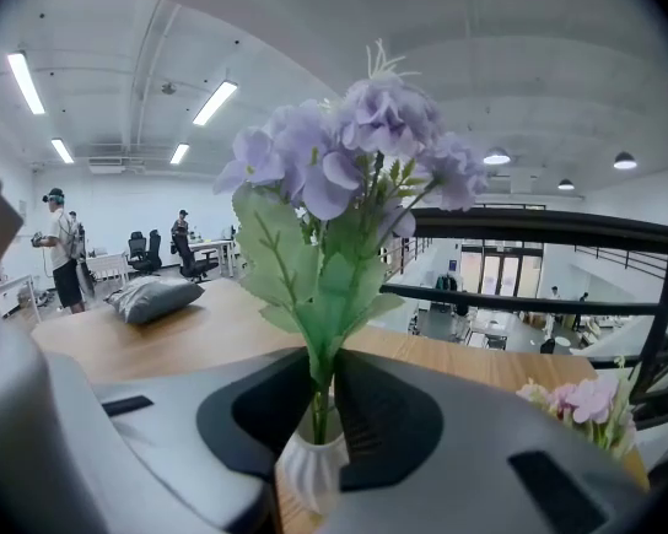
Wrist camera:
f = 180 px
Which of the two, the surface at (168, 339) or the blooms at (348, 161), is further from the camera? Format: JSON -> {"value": "surface at (168, 339)"}
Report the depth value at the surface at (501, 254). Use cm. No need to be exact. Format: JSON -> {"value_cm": 514}
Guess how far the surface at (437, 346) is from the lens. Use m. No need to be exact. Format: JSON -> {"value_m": 0.31}
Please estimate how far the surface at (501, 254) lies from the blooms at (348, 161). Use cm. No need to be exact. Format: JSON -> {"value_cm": 766}
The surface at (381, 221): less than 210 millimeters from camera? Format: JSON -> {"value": true}
